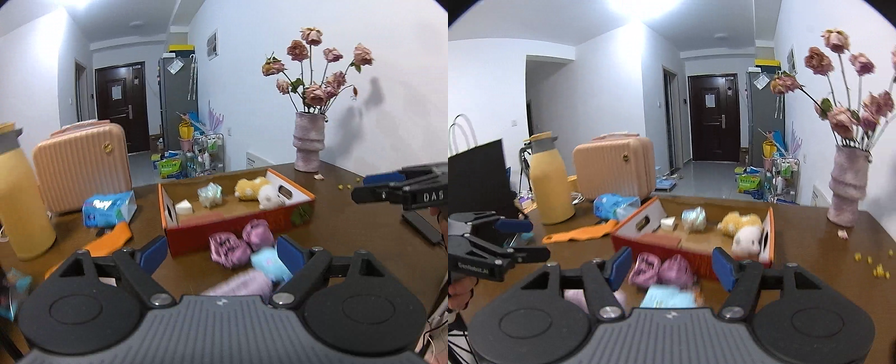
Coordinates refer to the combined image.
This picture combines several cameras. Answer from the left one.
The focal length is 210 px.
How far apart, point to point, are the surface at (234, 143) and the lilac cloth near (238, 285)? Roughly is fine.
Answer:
1844 millimeters
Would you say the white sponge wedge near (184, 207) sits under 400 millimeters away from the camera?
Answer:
no
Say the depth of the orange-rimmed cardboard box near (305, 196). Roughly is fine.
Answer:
461 millimeters
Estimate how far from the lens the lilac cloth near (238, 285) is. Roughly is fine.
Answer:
243 millimeters
